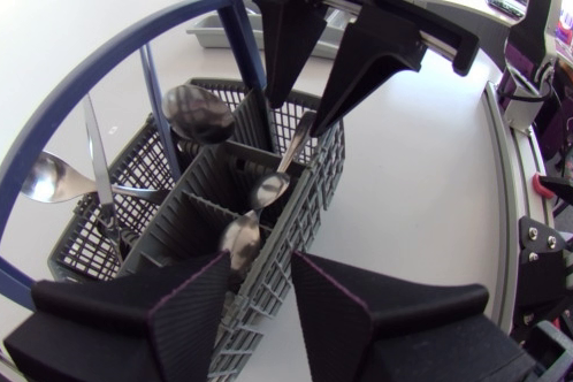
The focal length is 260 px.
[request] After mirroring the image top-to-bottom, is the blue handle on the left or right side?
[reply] left
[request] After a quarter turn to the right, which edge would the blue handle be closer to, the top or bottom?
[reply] top
